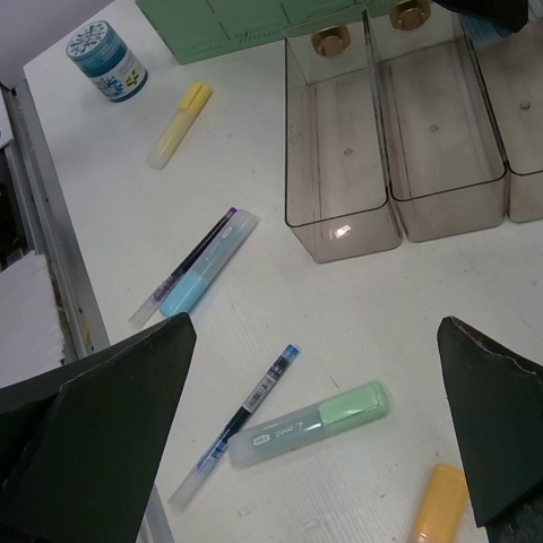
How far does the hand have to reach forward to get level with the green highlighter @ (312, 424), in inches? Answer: 1.2 in
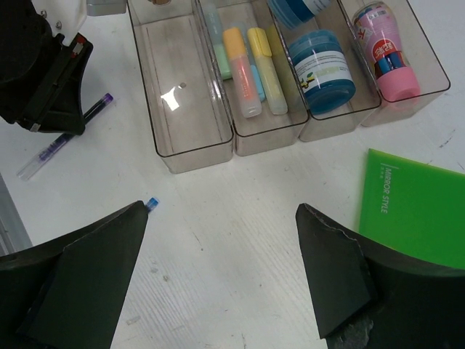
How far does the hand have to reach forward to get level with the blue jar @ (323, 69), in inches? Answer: 7.6 in
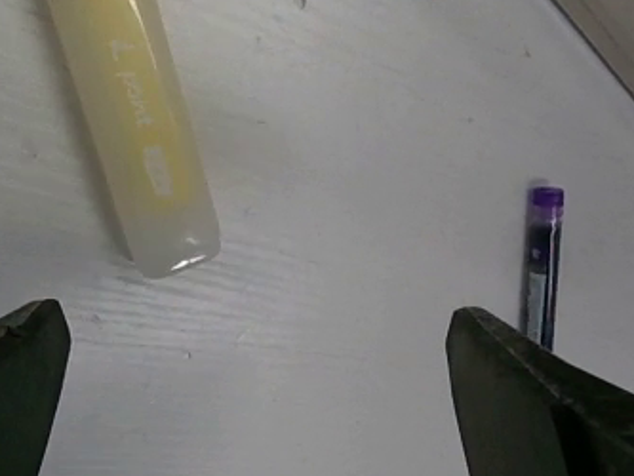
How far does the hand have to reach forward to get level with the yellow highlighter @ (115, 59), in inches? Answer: 2.2 in
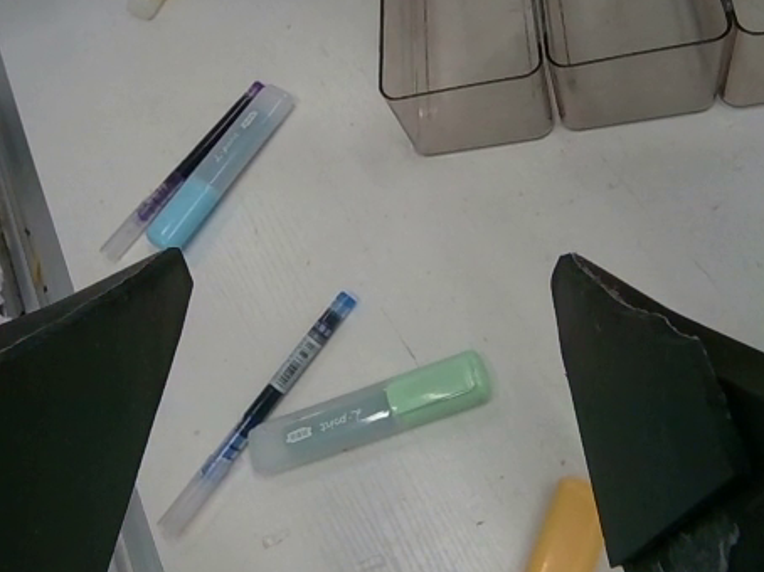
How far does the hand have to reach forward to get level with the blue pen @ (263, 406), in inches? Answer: 1.7 in
